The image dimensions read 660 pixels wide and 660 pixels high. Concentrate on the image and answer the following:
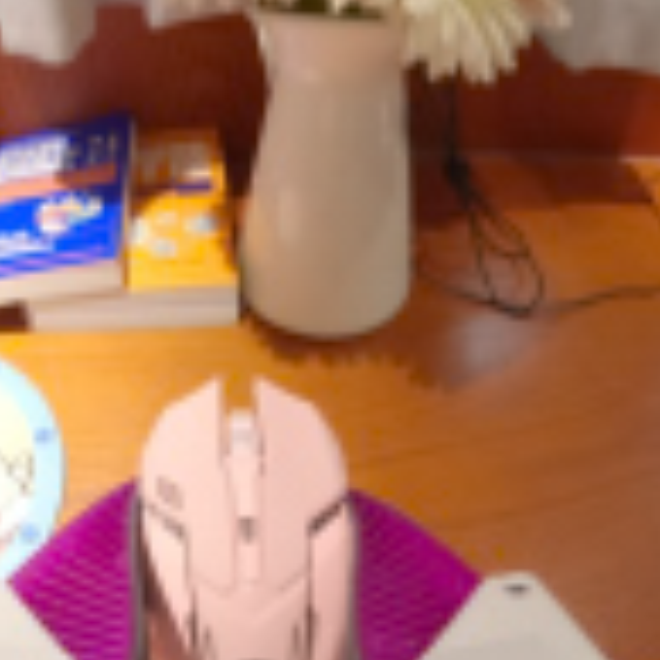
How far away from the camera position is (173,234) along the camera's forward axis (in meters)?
0.415

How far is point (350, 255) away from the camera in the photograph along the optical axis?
37.2 centimetres

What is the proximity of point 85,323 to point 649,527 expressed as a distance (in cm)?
40.4

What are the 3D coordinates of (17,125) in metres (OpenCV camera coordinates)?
(-0.287, -0.187, 0.474)

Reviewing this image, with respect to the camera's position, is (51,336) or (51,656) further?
(51,336)

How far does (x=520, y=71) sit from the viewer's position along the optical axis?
1.783 ft

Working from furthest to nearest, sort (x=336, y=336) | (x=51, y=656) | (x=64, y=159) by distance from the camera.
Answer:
(x=64, y=159)
(x=336, y=336)
(x=51, y=656)

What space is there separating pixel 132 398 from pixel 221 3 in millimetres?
240

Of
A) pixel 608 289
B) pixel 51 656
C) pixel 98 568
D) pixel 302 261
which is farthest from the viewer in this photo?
pixel 608 289

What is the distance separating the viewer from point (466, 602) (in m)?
0.102

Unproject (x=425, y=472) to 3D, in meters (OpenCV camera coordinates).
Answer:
(0.058, 0.085, 0.346)

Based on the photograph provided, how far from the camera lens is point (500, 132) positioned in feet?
1.946

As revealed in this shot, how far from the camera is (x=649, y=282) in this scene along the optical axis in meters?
0.485

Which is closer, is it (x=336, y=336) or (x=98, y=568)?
(x=98, y=568)

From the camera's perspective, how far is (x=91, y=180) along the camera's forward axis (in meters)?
0.420

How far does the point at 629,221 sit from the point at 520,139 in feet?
0.491

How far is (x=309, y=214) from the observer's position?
1.166ft

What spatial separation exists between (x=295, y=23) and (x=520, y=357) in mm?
272

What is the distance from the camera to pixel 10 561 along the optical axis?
0.892ft

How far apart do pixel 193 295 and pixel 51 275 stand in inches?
3.79

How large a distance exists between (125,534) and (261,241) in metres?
0.284

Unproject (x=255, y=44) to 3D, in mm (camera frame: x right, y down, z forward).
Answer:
(-60, -250, 479)
